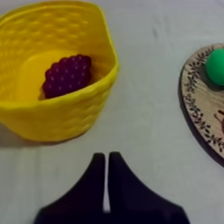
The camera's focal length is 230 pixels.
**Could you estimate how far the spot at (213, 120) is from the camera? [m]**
0.360 meters

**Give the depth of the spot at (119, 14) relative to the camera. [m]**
0.535 meters

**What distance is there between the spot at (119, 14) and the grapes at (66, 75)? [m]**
0.278 meters

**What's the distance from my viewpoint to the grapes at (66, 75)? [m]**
0.348 meters

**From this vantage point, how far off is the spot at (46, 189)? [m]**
0.298 meters

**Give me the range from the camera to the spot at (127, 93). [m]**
0.396 meters

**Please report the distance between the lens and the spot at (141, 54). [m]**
0.453 meters

